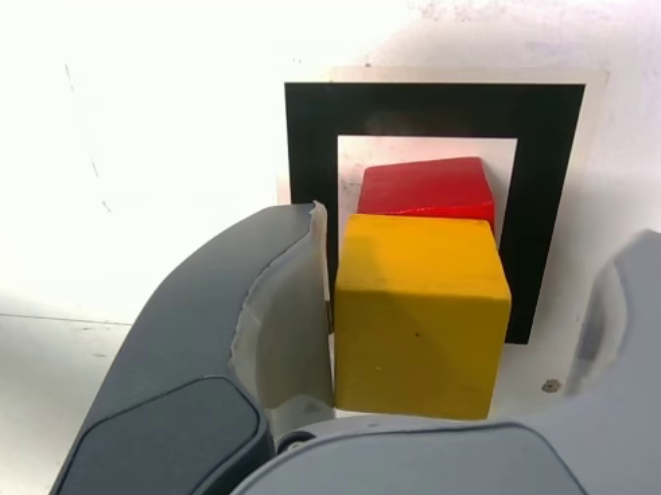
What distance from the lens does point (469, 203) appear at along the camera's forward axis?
155 millimetres

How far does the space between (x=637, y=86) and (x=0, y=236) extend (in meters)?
0.255

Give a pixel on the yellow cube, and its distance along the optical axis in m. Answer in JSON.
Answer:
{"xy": [422, 314], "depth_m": 0.123}

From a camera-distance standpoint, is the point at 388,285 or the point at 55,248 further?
the point at 55,248

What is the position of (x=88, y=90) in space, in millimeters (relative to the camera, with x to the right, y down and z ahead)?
(-89, -57, 190)

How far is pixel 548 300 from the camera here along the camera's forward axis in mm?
210

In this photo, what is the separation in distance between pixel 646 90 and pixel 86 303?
0.780 ft

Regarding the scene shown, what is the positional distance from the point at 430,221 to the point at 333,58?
0.066 m

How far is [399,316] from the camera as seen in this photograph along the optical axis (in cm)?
12.4

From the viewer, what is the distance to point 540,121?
0.177m

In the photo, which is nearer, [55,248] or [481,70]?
[481,70]

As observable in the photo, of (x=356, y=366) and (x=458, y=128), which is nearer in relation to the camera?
(x=356, y=366)

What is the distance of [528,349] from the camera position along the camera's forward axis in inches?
8.78

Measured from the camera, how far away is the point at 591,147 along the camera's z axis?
17.9 cm

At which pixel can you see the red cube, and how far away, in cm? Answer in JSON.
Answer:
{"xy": [427, 188], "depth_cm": 16.7}

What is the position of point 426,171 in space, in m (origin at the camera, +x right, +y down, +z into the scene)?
(0.032, -0.026, 0.180)

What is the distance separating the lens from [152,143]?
0.197 m

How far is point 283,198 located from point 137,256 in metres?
0.072

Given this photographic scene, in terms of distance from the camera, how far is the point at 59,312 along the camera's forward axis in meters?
0.246
